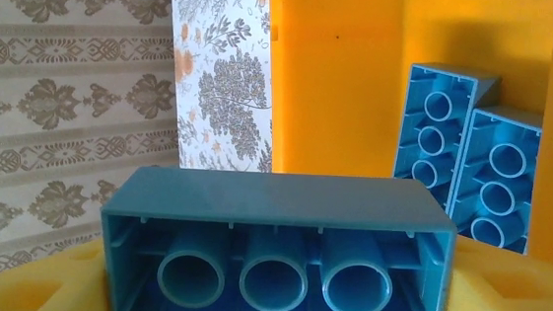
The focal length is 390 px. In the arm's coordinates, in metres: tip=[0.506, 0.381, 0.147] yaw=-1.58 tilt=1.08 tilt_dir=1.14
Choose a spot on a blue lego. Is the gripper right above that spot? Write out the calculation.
Blue lego: pixel (221, 256)
Where the gripper would land: (271, 250)
Offset right in the picture ~ 0.009 m (as if seen from straight overhead; perspective puts the point's pixel left of the landing spot)
Offset up in the picture ~ 0.006 m
Picture right, in the arm's axes = (cos(yaw), sin(yaw)) = (cos(-1.58), sin(-1.58)) = (-0.009, -1.000)
Picture up, in the arm's axes = (-sin(yaw), cos(yaw)) = (1.000, -0.009)
Move = offset right * picture right + offset up * picture up = 0.009 * (-0.009, -1.000) + 0.006 * (1.000, -0.009) = (0.006, -0.009) m
New position = tip + move = (0.506, 0.381) + (0.006, -0.009) = (0.512, 0.372) m
Distance to move = sqrt(0.006**2 + (-0.009)**2) = 0.011 m
Lined up (within 0.02 m)? 0.011 < 0.02, so yes
